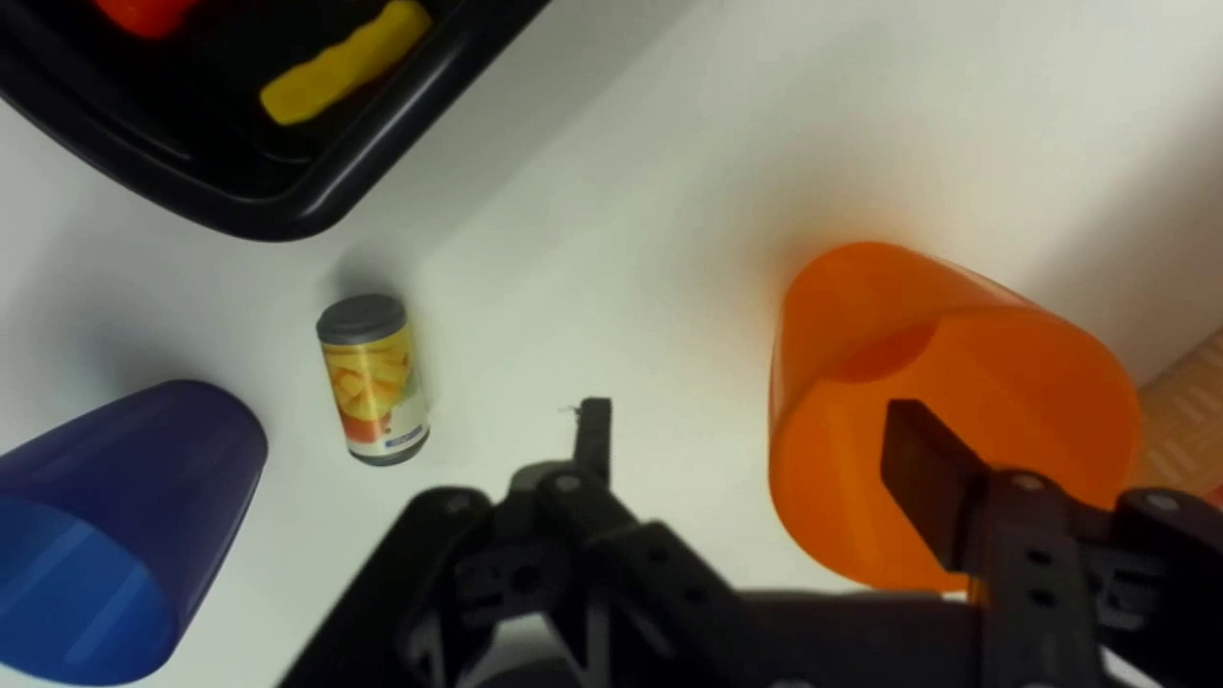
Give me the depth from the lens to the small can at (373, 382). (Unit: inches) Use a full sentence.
The small can at (373, 382) has a depth from the camera of 8.7 in.
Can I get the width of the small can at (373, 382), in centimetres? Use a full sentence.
The true width of the small can at (373, 382) is 2.6 cm.
